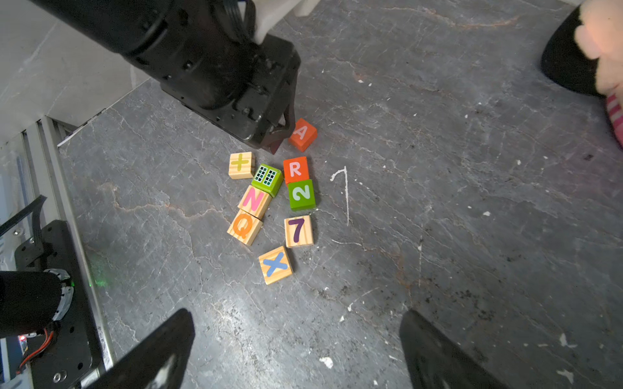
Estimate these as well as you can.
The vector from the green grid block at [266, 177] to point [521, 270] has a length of 271 mm.
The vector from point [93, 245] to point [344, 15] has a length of 491 mm.
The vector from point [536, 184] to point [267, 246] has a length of 296 mm.
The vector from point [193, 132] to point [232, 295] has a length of 226 mm.
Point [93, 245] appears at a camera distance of 295 mm.
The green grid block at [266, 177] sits 262 mm from the camera.
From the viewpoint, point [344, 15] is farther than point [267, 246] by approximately 100 mm.
